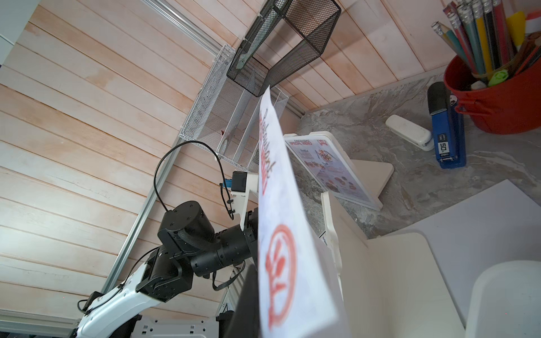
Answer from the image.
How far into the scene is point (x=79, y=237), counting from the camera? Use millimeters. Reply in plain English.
The camera is separated from point (x=79, y=237) by 639 mm.
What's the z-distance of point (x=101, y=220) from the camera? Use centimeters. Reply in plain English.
The estimated depth of point (x=101, y=220) from the camera is 66.0 cm.
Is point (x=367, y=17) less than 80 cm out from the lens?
Yes
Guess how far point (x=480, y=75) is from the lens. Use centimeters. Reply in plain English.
The range from the camera to point (x=480, y=75) is 28.3 cm.
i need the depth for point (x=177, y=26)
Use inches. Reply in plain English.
The depth of point (x=177, y=26) is 27.6 in.
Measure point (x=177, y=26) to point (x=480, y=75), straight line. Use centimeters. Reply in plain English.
A straight line from point (x=177, y=26) to point (x=480, y=75) would be 83.9 cm long.
